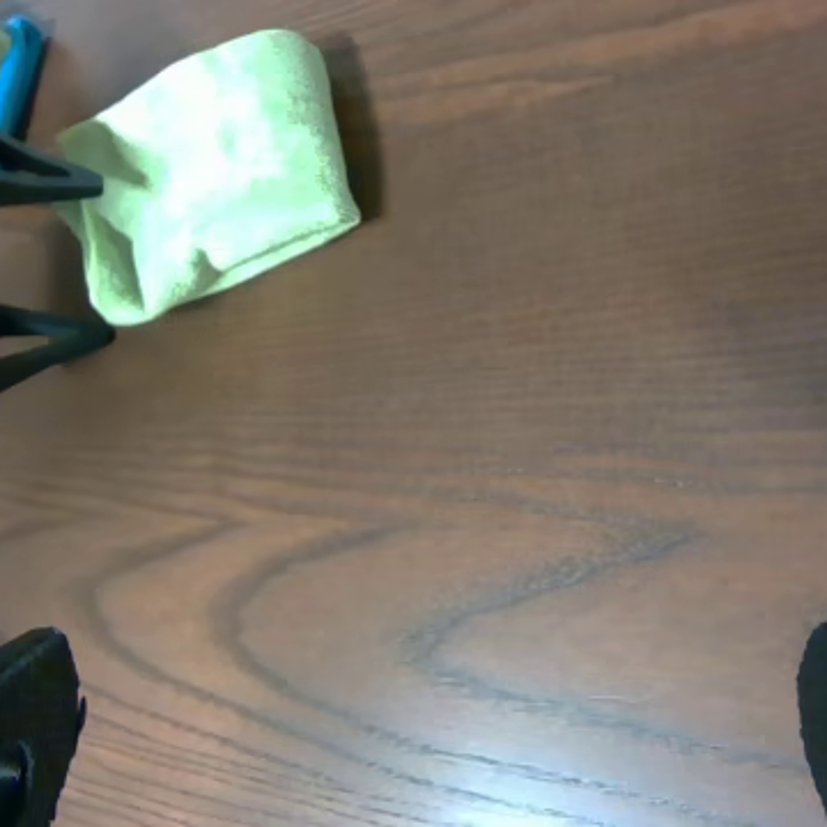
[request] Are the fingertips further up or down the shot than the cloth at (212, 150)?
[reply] The fingertips are further down in the shot.
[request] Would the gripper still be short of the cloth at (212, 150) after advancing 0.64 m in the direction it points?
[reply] no
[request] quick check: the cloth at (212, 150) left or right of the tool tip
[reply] Left, judging by the image.
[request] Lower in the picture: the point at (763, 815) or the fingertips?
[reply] The point at (763, 815) is lower in the picture.
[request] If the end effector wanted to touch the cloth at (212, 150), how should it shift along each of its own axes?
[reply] Move 0.101 m to the left, 0.038 m up and 0.290 m forward.
